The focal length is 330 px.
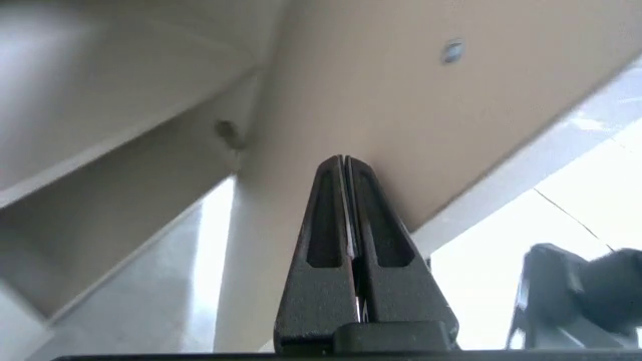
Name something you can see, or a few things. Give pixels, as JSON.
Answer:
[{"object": "small screw cap", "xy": [453, 49]}, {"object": "beige panel", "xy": [402, 110]}]

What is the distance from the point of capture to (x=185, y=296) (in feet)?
2.157

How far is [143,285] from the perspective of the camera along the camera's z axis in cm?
62.8

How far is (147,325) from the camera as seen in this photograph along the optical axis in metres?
0.604

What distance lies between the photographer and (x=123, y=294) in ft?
1.984
